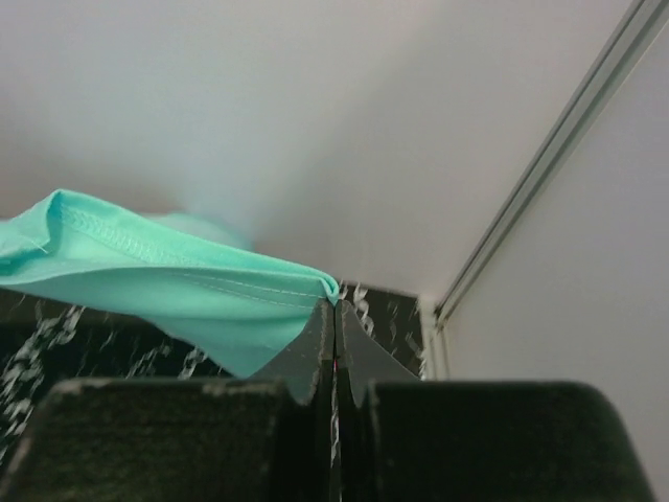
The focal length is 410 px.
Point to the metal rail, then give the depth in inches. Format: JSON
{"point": [544, 179], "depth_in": 22.9}
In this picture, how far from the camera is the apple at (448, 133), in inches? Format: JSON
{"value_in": null}
